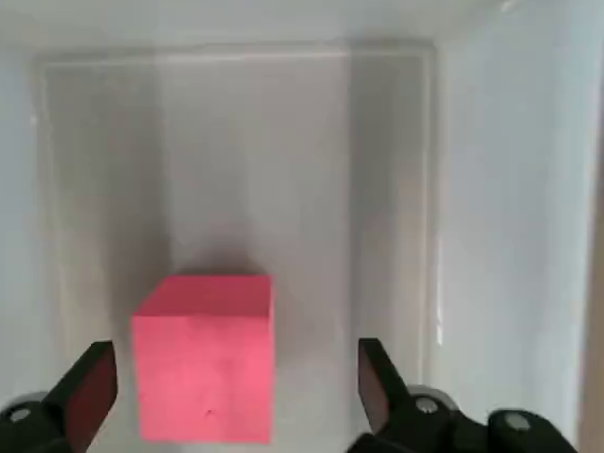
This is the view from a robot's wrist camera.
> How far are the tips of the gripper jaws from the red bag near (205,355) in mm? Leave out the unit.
25
